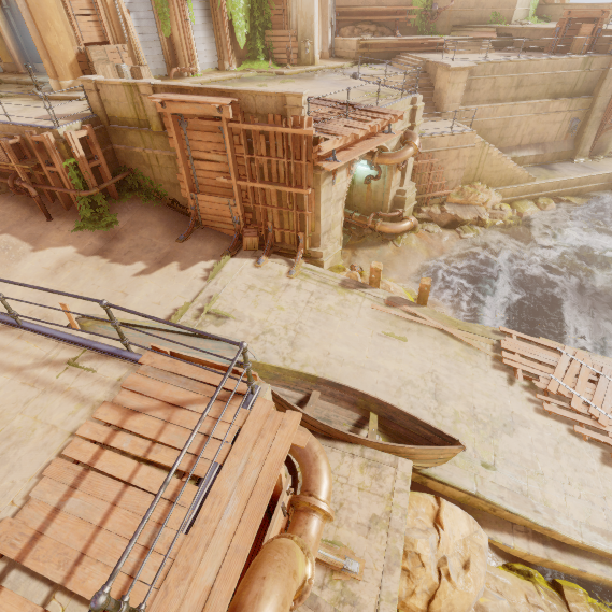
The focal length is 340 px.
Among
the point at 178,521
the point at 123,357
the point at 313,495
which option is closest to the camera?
the point at 178,521

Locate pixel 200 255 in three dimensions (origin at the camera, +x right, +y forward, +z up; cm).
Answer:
(-383, 1262, 186)

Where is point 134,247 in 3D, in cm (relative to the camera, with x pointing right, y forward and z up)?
(-616, 1254, 212)

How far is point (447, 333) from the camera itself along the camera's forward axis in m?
11.7

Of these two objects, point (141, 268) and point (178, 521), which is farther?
point (141, 268)

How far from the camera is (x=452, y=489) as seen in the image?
8343mm

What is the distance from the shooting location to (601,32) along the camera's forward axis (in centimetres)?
1920

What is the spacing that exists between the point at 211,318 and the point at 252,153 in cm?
569

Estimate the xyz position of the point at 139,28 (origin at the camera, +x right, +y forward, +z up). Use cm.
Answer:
(-769, 1569, 1284)

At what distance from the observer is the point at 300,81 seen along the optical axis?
17118mm

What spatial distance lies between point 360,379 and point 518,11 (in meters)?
28.4

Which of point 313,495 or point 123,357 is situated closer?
point 123,357

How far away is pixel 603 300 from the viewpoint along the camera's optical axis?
50.8 feet

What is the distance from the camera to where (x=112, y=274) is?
1165 cm

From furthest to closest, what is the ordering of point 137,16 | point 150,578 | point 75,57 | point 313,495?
point 137,16 > point 75,57 > point 313,495 > point 150,578

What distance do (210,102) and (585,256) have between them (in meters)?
19.7

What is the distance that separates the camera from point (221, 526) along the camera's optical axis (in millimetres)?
3398

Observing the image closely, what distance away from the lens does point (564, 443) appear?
9.40m

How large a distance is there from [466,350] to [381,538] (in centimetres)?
702

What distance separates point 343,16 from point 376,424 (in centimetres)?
2541

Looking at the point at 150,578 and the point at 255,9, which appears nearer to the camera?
the point at 150,578

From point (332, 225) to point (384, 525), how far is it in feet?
33.3

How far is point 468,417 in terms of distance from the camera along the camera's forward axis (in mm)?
9498
